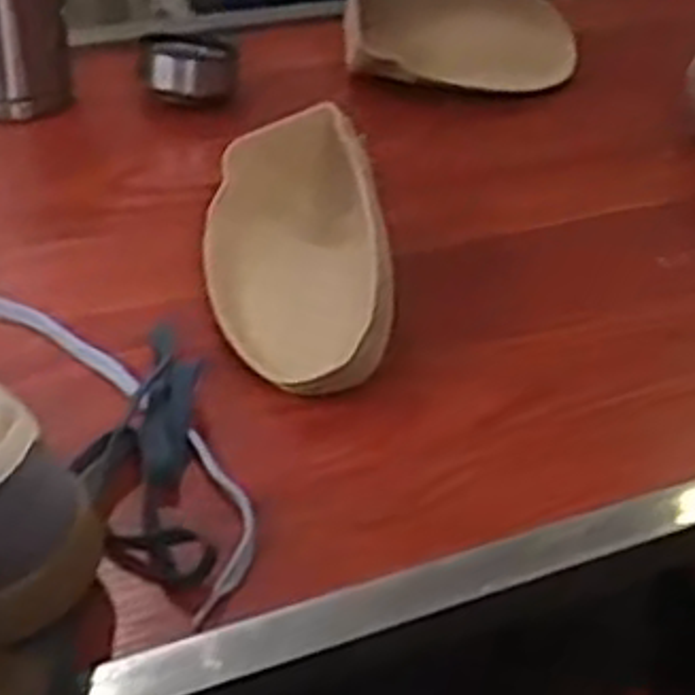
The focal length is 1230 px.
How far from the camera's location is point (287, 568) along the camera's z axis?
500mm

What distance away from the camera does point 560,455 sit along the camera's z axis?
1.856 ft

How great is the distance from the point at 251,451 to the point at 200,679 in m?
0.135

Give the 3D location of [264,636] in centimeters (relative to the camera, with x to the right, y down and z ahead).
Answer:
(-3.2, 11.1, 47.0)

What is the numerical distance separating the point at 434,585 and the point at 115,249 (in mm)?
304

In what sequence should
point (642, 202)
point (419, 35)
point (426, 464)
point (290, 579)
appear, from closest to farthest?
point (290, 579)
point (426, 464)
point (642, 202)
point (419, 35)

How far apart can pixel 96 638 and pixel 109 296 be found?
0.780 feet

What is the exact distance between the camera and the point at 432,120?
0.822 m

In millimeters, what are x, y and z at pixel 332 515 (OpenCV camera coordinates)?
(-6, 73, 532)

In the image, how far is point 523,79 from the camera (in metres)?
0.913

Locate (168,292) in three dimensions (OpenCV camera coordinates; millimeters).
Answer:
(-96, -30, 664)

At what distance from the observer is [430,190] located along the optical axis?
75.3 cm

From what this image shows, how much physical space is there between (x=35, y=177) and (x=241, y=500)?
315 millimetres

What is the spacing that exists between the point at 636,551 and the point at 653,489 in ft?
0.112

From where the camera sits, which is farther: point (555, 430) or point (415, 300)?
point (415, 300)

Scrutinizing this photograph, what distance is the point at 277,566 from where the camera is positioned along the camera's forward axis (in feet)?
1.645

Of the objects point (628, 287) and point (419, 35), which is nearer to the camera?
point (628, 287)

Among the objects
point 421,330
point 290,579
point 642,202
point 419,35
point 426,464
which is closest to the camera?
point 290,579

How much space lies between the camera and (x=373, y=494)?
544mm

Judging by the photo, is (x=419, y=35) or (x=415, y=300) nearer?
(x=415, y=300)

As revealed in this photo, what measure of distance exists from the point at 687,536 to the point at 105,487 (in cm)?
25.7

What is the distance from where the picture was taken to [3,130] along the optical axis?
32.00 inches

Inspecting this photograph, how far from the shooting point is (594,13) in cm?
98.2
